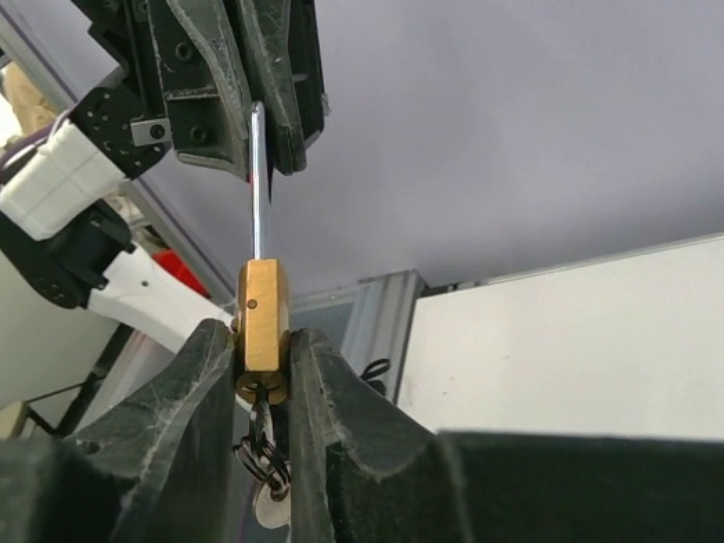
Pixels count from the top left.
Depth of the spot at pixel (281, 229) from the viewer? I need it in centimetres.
Approximately 83.9 centimetres.

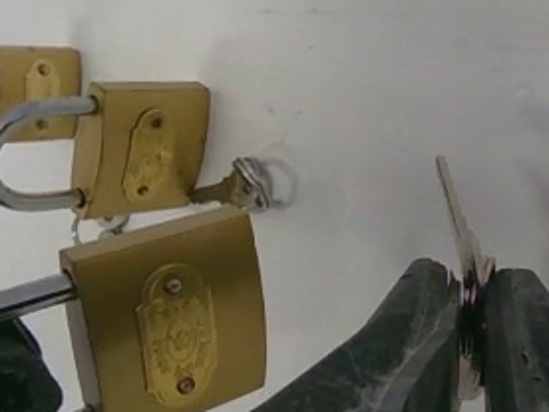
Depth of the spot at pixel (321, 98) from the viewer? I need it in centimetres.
Approximately 21.2 centimetres.

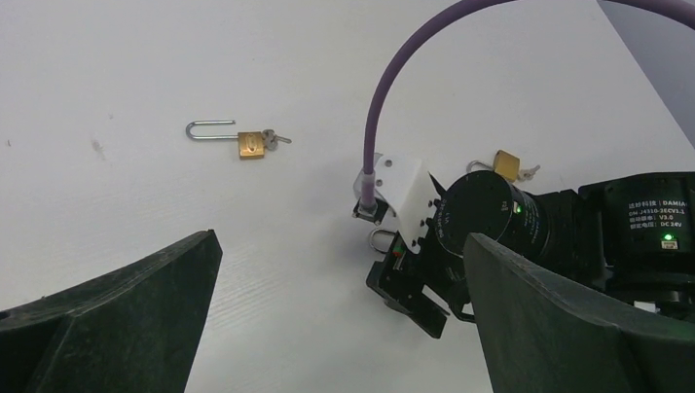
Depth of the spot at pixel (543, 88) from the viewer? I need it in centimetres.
Approximately 63.5 centimetres.

